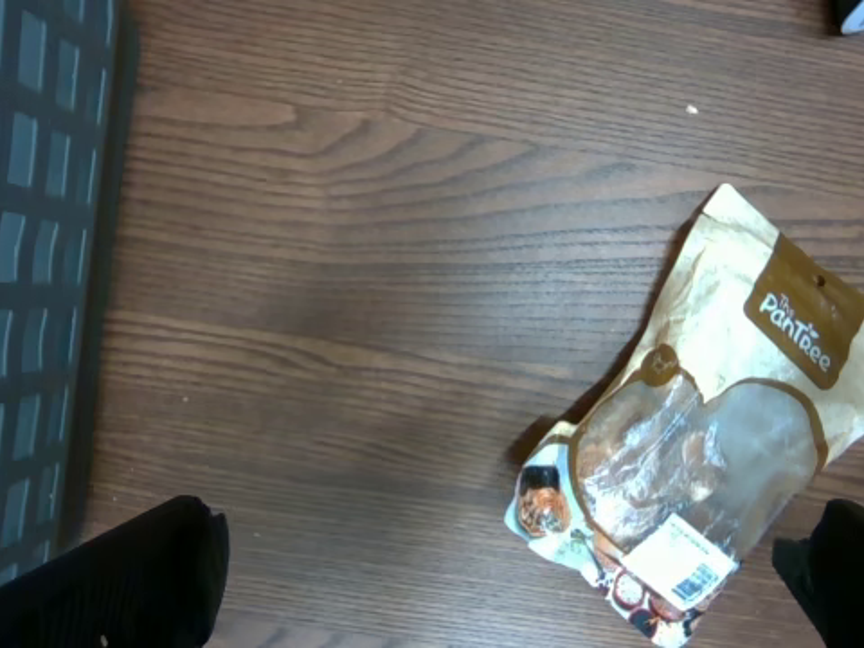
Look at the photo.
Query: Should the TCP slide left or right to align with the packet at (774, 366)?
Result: right
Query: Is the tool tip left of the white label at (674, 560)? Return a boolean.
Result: true
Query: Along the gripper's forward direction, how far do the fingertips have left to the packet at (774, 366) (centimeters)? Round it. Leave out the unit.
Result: 20
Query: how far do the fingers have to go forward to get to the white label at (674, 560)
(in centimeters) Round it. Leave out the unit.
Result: 15
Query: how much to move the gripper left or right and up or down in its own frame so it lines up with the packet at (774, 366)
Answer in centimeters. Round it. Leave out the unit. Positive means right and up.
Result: 14, -8
